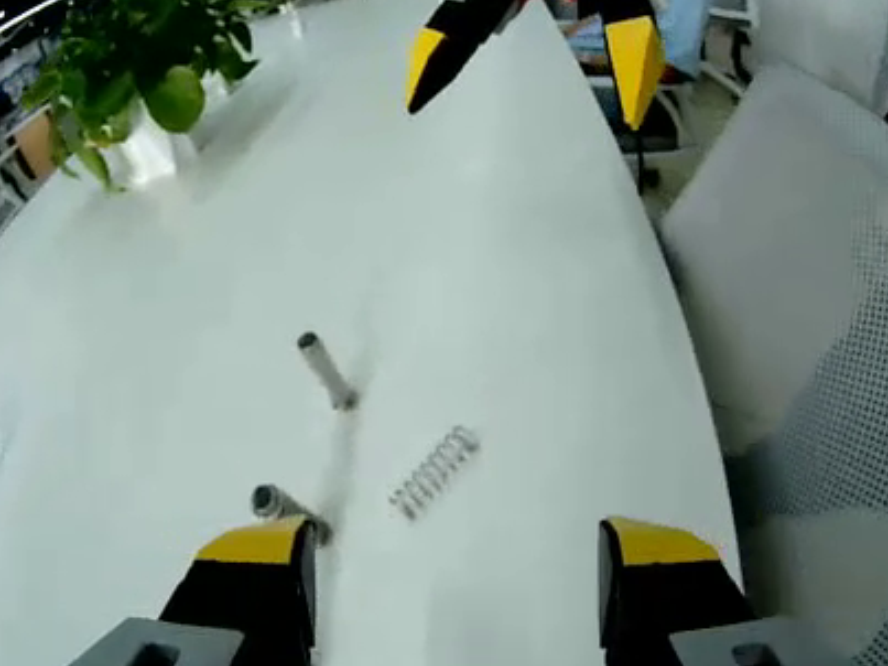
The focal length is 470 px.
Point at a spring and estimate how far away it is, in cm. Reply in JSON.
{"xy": [459, 446], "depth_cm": 23.7}
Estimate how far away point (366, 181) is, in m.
0.418
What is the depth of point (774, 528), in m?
0.185
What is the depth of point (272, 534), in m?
0.093
